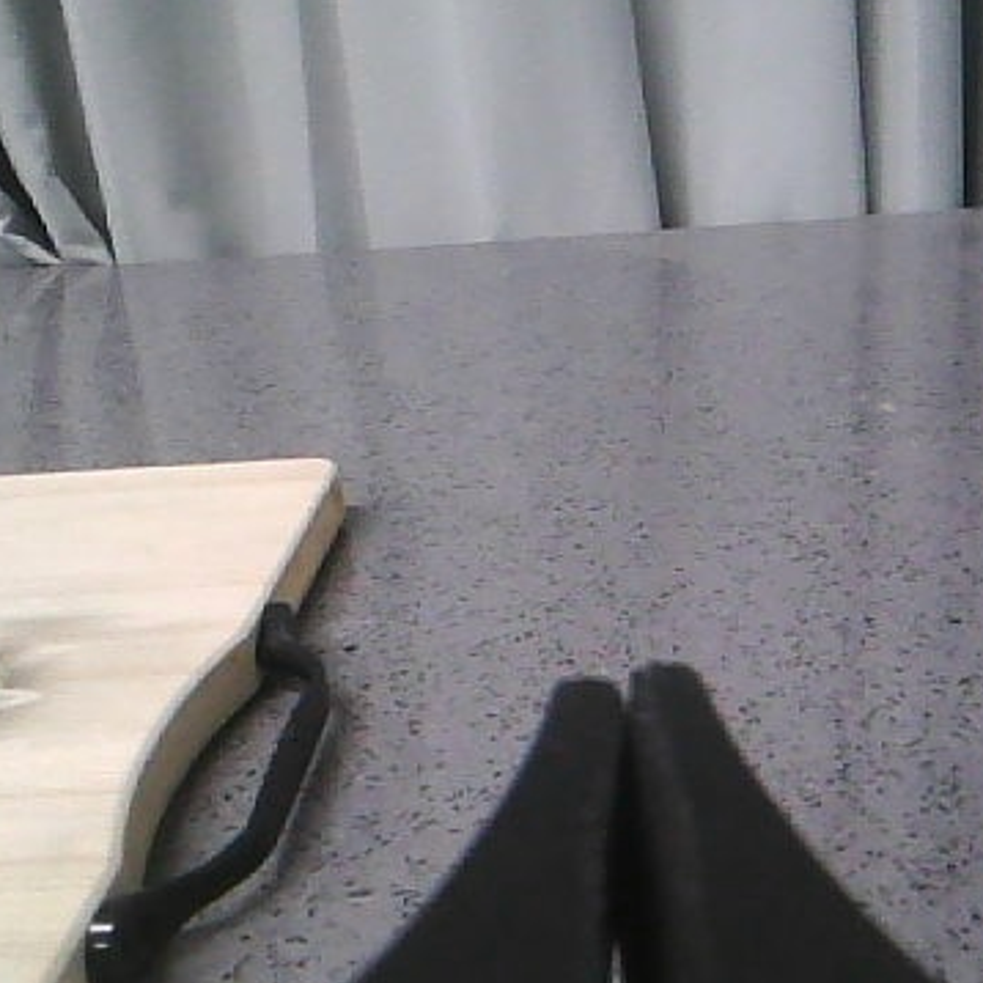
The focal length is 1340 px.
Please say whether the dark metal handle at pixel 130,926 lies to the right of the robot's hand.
No.
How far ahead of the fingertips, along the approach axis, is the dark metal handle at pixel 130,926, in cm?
8.5cm.
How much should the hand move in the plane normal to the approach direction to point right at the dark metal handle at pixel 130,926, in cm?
Left: 8.5cm; down: 9.1cm.
